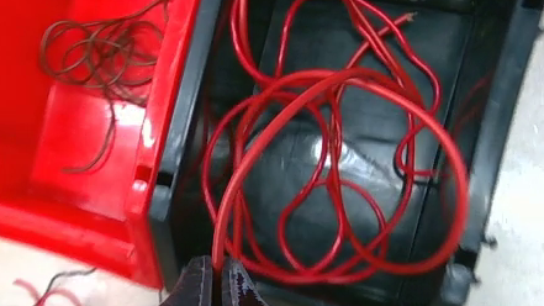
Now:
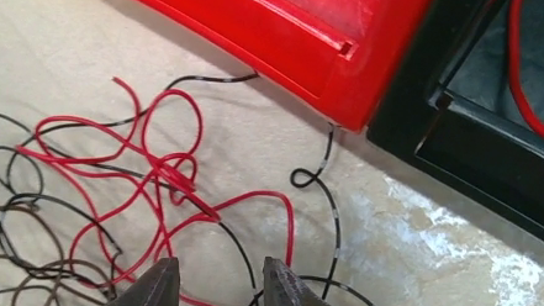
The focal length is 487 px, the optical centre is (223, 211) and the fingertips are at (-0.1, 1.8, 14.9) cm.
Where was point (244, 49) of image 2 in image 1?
[84, 257]
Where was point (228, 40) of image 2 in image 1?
[73, 253]
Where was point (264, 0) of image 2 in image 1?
[81, 236]
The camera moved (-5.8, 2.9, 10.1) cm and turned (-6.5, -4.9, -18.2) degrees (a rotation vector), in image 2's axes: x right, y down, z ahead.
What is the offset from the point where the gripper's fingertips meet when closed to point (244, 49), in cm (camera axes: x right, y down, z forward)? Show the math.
Match in image 1: (84, 257)
Lens distortion: small
Corrected for the turn = (84, 257) rotated by (6.5, 4.9, 18.2) degrees = (129, 164)
Parallax in x = 129 − 244 = -115 px
Pixels from centre = 129 − 223 = -94 px
Depth = (focal length × move right − pixels from centre × move ahead) ÷ parallax = (487 × (-5.8) − (-94) × 10.1) ÷ (-115) = (-2824.6 − (-949.4)) ÷ (-115) = -1875.2 ÷ (-115) = 16.3 cm
Right of the camera = (x − centre x) × depth ÷ focal length = (244 − 223) × 16.3 ÷ 487 = 0.7 cm
Down from the camera = (y − centre y) × depth ÷ focal length = (49 − 211) × 16.3 ÷ 487 = -5.4 cm
Offset = (right, down, depth) − fingertips = (0.7, -5.4, 16.3) − (-0.1, 1.8, 14.9) = (0.8, -7.2, 1.4) cm
Would the fingertips close on that exact spot? no
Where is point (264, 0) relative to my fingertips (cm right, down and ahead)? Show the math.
Match in image 1: (81, 236)
Lens distortion: small
Corrected for the turn = (81, 236) rotated by (6.5, 4.9, 18.2) degrees = (132, 143)
Parallax in y = 143 − 0 = 143 px
Pixels from centre = 143 − 211 = -68 px
Depth = (focal length × move down − pixels from centre × move ahead) ÷ parallax = (487 × 2.9 − (-68) × 10.1) ÷ 143 = (1412.3 − (-686.8)) ÷ 143 = 2099.1 ÷ 143 = 14.7 cm
Right of the camera = (x − centre x) × depth ÷ focal length = (264 − 223) × 14.7 ÷ 487 = 1.2 cm
Down from the camera = (y − centre y) × depth ÷ focal length = (0 − 211) × 14.7 ÷ 487 = -6.4 cm
Offset = (right, down, depth) − fingertips = (1.2, -6.4, 14.7) − (-0.1, 1.8, 14.9) = (1.3, -8.2, -0.2) cm
Would the fingertips close on that exact spot? no
